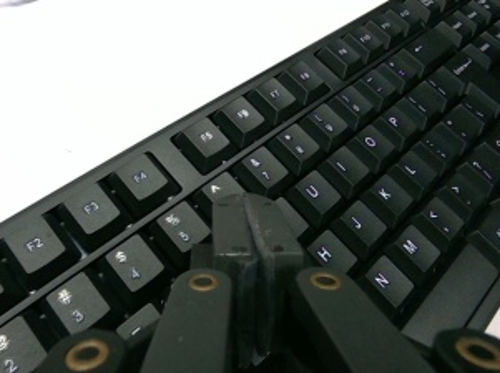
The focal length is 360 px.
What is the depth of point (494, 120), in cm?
17.0
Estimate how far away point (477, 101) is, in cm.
17.0
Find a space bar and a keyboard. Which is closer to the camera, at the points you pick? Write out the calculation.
Space bar: at (444, 312), depth ≈ 12.0 cm
Keyboard: at (407, 113), depth ≈ 15.7 cm
Comparison: 12.0 < 15.7
Closer: space bar
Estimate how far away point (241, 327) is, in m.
0.081
